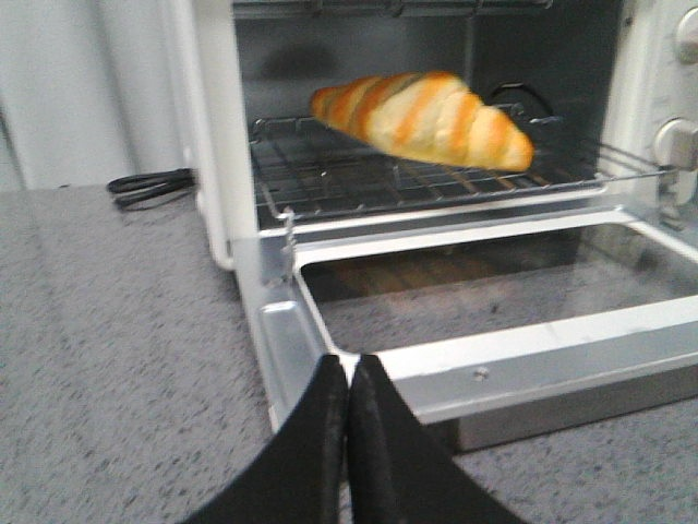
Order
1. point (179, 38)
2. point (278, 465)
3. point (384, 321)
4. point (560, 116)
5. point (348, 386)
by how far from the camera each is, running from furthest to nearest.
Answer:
point (560, 116), point (384, 321), point (179, 38), point (348, 386), point (278, 465)

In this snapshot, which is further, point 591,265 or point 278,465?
point 591,265

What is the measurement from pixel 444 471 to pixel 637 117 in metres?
0.367

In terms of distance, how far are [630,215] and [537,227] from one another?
0.063 m

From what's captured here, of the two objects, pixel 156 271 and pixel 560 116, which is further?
pixel 560 116

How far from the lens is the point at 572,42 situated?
417 millimetres

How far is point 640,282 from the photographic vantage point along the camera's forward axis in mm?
335

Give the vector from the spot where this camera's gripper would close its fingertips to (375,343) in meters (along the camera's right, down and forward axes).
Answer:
(0.015, 0.024, 0.180)

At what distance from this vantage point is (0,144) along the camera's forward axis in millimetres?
544

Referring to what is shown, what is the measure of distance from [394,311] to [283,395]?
131 mm

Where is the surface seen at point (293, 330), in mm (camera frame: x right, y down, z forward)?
(-25, 41, 245)

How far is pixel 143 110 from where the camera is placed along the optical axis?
560mm

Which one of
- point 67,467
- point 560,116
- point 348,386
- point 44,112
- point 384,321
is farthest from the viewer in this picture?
point 44,112

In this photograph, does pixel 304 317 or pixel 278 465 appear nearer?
pixel 278 465

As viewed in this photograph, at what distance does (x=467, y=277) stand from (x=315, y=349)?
15.8cm

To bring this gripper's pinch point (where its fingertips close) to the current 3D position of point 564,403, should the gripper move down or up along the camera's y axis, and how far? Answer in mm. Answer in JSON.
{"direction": "down", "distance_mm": 34}

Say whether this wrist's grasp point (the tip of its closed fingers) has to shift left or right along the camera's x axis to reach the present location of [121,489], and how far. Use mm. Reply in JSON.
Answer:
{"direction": "left", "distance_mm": 90}

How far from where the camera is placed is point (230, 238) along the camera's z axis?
1.049 ft

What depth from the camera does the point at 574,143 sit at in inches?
16.80

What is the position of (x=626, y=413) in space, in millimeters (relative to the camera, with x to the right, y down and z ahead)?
(124, 77, 243)

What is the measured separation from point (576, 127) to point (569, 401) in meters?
0.269

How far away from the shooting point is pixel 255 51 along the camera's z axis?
1.589 feet

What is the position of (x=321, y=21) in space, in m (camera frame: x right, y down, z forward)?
(-0.025, -0.197, 0.486)

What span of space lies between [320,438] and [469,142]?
0.881ft

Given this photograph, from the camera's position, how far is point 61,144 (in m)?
0.556

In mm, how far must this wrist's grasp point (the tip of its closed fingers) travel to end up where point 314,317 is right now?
137

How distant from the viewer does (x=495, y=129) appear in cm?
32.2
